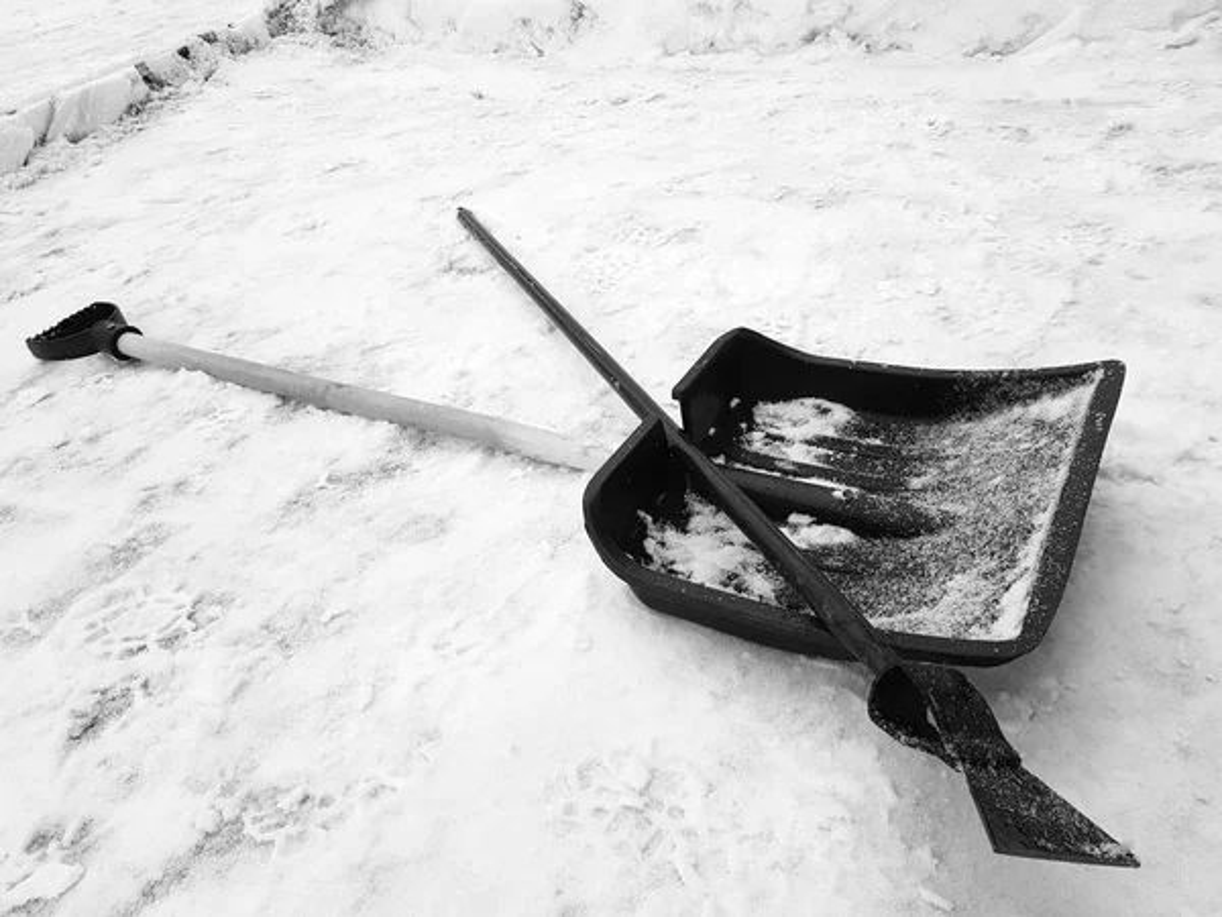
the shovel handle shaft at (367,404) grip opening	0.03 m
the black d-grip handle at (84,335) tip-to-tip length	0.17 m
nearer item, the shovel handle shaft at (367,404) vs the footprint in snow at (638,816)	The footprint in snow
